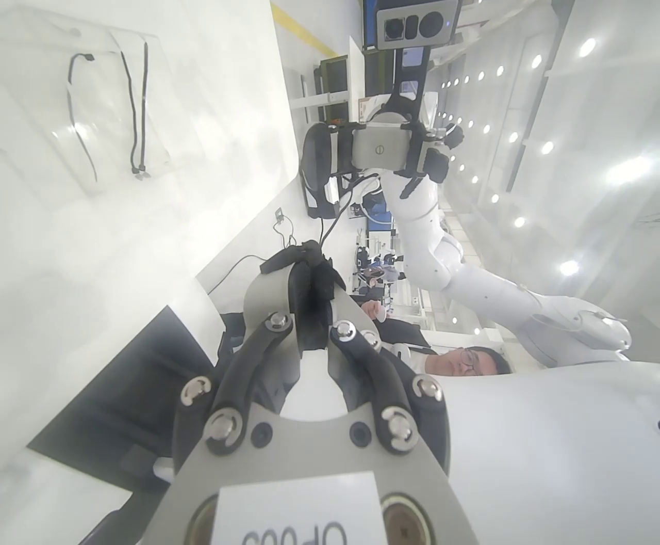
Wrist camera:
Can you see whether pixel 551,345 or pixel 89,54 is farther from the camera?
Farther: pixel 551,345

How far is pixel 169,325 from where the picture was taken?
593 mm.

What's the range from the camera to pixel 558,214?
It's about 3966 mm away.

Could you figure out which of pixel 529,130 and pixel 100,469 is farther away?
It's pixel 529,130.

